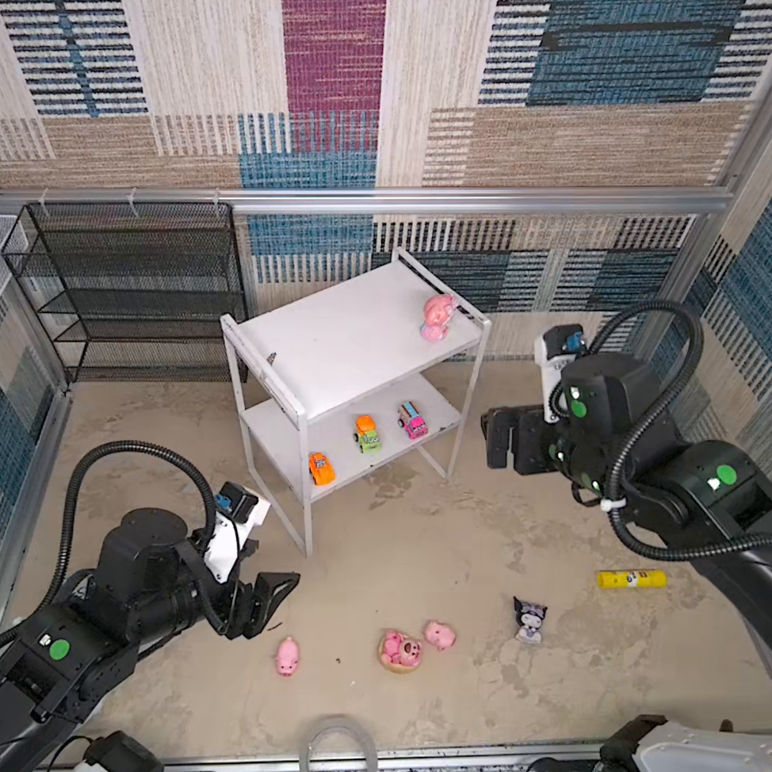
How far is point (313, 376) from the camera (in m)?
0.753
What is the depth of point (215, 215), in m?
0.953
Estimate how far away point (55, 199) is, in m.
0.950
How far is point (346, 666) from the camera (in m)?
0.855
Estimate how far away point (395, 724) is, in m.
0.813
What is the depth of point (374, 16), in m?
0.774
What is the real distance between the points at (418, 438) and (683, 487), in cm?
49.0
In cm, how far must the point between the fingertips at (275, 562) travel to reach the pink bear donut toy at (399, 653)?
27.0
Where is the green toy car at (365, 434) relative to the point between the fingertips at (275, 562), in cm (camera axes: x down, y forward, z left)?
-14.4, 19.1, -11.6
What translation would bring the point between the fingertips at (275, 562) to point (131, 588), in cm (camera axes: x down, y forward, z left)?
-2.3, -19.6, 10.1
